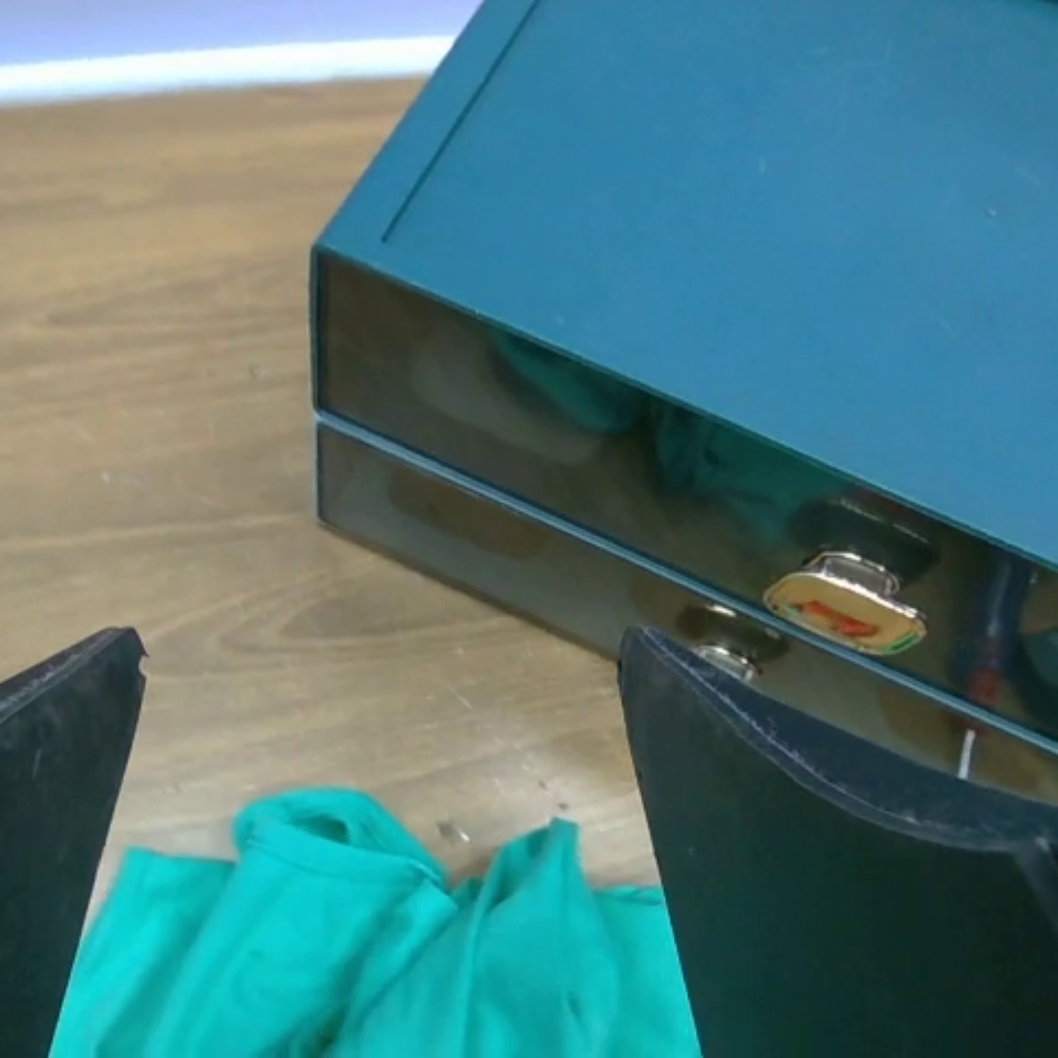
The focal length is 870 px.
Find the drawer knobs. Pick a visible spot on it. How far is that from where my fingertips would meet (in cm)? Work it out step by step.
Where the fingertips would meet: at (374, 648), depth ≈ 14.9 cm
Drawer knobs: at (843, 600), depth ≈ 23.2 cm
Ahead = object depth − fingertip depth = 23.2 − 14.9 = 8.3 cm
Right of the fingertips ≈ 12.3 cm
Down from the fingertips ≈ -0.2 cm
Total distance = √(ahead² + right² + down²) = √(8.3² + 12.3² + (-0.2)²) = 14.8 cm
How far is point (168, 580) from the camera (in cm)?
34.4
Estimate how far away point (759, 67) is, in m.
0.265
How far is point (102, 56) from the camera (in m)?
0.457
